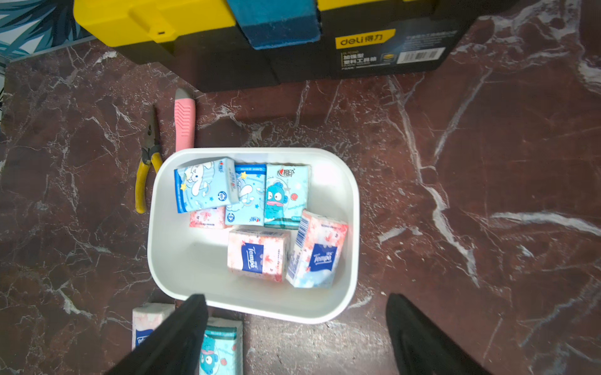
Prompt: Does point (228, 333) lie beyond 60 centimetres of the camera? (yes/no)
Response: No.

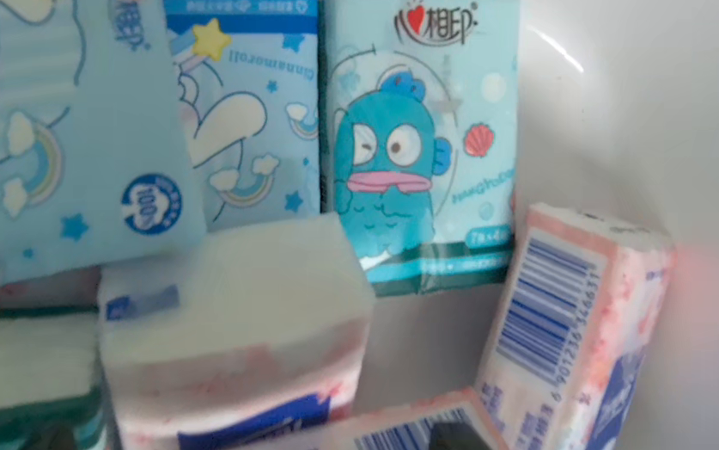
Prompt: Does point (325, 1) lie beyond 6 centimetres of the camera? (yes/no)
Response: Yes.

